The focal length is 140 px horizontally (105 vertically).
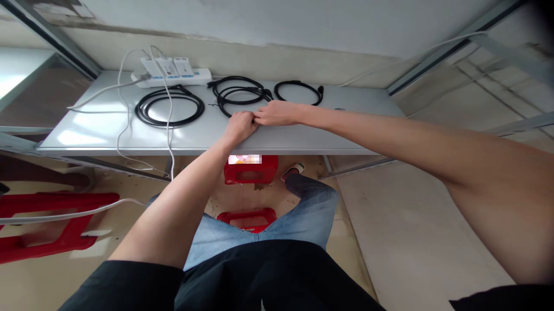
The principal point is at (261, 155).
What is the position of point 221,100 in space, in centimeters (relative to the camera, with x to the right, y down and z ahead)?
(-12.2, -22.3, 41.8)

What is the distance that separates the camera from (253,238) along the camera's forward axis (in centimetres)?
46.1

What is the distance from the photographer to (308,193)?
2.089 ft

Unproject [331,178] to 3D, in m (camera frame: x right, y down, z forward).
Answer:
(0.570, 0.258, 1.116)

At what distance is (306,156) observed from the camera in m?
1.157

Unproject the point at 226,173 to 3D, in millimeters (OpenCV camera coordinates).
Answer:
(-207, 143, 812)

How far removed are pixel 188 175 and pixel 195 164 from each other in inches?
1.26

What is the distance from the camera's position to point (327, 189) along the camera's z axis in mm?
611

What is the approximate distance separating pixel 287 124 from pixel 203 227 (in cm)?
51.9

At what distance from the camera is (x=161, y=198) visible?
0.530ft

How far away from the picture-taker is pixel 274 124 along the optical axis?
1.071 feet

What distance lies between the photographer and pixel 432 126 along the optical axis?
15.1 centimetres

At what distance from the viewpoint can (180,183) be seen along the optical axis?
0.600 feet

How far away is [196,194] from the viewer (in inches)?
7.11
